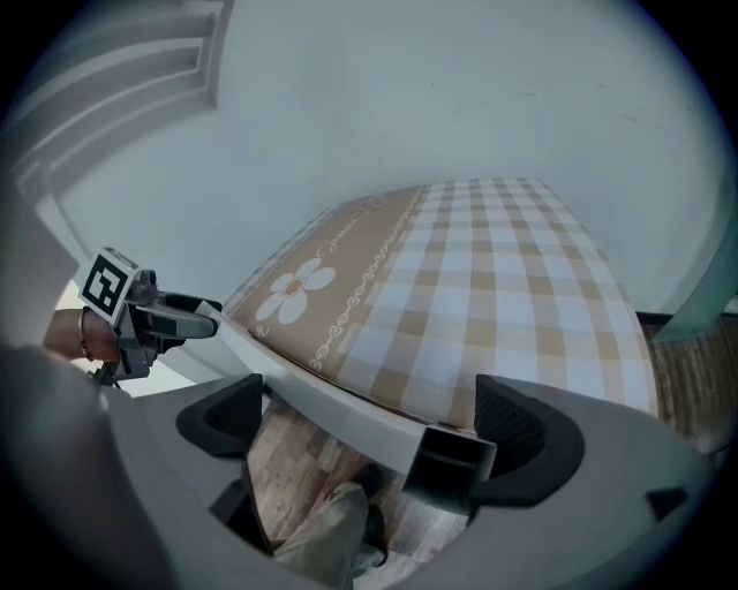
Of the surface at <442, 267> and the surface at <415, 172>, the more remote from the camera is the surface at <415, 172>.
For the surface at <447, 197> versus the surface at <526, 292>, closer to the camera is the surface at <526, 292>.
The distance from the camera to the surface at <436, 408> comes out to 126mm.
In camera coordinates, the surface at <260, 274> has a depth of 461mm.
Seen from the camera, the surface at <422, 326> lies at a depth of 182mm.
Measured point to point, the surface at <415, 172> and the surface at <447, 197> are 248mm apart.
